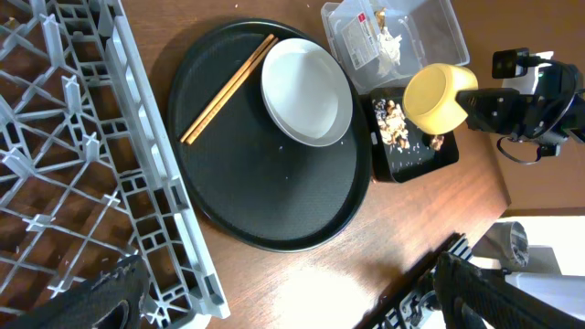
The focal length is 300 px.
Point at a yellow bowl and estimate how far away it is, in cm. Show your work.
Position in the image: (433, 111)
Edges: (425, 131), (449, 65)
Span in the image = √((449 - 425)² + (131 - 65)²) = 70 px
True span ≈ 10.4 cm
Depth = focal length × true span / span in the image = 300 × 10.4 / 70 = 44.6 cm
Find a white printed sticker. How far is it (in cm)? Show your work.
Position in the image: (356, 32)
Edges: (352, 20), (368, 62)
Span in the image = √((368 - 352)² + (62 - 20)²) = 45 px
True span ≈ 8.3 cm
Depth = focal length × true span / span in the image = 300 × 8.3 / 45 = 55.3 cm
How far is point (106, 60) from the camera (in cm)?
33.0
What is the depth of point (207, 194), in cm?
38.6
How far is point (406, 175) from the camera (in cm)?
60.4
